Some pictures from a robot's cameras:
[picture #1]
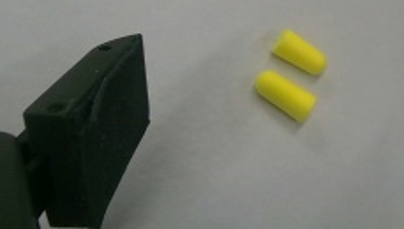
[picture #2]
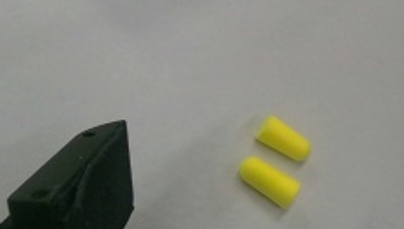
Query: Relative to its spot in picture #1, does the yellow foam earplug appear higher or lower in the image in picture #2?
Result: Lower.
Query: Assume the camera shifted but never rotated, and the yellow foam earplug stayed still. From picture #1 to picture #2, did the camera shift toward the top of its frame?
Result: Yes.
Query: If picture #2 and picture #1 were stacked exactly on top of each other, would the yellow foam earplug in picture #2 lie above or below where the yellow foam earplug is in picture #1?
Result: Below.
